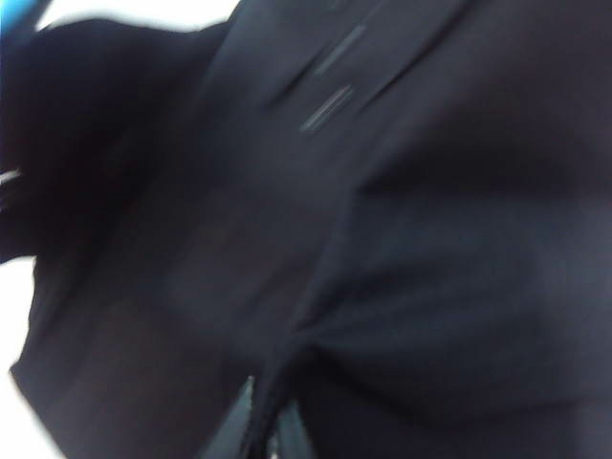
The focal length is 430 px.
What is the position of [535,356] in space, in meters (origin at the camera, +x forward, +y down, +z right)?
(0.175, 0.051, 0.090)

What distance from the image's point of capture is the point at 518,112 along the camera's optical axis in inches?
7.98

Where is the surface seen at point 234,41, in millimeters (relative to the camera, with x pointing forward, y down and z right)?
(343, -146, -60)

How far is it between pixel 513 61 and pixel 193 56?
0.816 feet

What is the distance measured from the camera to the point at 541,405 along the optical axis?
17.1 centimetres

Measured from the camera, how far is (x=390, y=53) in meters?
0.26

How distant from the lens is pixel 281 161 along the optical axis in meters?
0.28

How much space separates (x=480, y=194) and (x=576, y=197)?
0.128ft

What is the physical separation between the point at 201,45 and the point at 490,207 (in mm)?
269

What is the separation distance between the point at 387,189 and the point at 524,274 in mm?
77

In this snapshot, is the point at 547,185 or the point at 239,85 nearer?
the point at 547,185

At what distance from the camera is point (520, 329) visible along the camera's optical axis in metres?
0.18

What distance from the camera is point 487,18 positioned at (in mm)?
223

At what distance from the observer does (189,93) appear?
1.162 ft

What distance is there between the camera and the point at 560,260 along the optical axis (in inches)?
7.11

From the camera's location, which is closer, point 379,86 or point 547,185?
point 547,185

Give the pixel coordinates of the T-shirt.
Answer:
(402, 287)
